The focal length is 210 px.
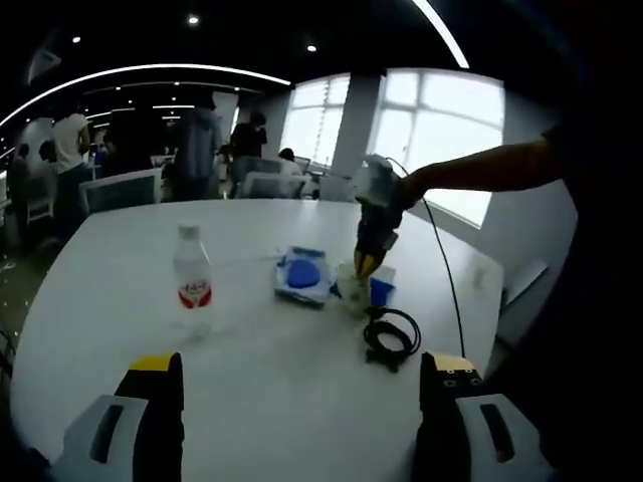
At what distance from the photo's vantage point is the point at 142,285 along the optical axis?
348 millimetres

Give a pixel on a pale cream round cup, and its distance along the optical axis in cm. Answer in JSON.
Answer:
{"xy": [350, 286], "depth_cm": 38.6}

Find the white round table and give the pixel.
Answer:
[121, 251]

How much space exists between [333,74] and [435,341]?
4708 mm

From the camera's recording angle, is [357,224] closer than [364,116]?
Yes

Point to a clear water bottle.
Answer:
(191,292)

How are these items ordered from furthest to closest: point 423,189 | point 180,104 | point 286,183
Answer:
1. point 180,104
2. point 286,183
3. point 423,189

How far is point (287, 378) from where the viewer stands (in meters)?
0.27

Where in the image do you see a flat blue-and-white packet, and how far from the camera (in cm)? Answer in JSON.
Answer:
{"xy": [302, 276], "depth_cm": 47.8}

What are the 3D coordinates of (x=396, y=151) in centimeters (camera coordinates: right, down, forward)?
(120.9, -146.7, 259.1)

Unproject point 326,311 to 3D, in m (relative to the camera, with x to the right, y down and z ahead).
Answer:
(0.030, 0.112, 0.410)

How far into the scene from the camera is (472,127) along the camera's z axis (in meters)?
1.58

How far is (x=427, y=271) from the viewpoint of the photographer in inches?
25.91

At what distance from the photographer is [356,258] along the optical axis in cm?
38.4

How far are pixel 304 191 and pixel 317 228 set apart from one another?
593 millimetres

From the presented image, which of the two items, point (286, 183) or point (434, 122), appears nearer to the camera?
point (286, 183)

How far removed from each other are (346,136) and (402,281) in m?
3.39

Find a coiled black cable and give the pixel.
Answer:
(391, 333)

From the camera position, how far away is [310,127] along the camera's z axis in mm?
3918

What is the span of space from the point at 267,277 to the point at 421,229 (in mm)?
1051

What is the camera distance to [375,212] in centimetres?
34.0

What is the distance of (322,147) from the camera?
377.1 centimetres
